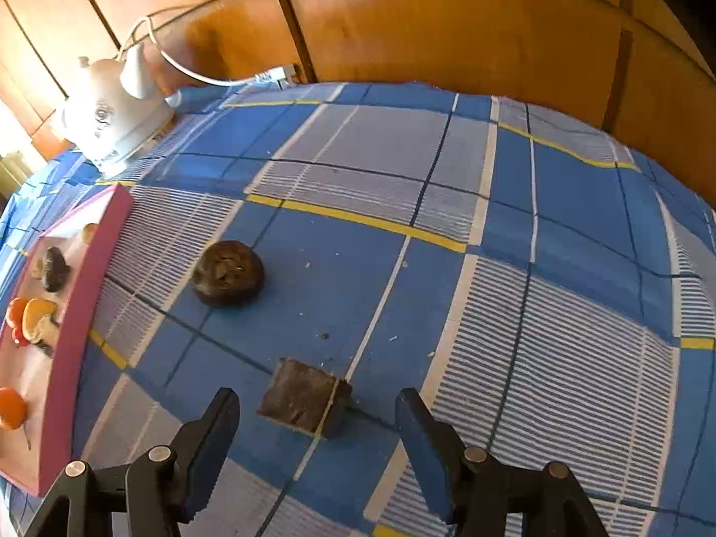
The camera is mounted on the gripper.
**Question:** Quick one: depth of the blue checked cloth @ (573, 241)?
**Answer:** ~14.4cm

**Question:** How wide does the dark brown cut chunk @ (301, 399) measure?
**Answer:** ~3.4cm

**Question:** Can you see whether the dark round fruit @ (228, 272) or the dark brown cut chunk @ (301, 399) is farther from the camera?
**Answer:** The dark round fruit

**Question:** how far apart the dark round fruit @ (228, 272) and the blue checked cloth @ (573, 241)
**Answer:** ~21.9cm

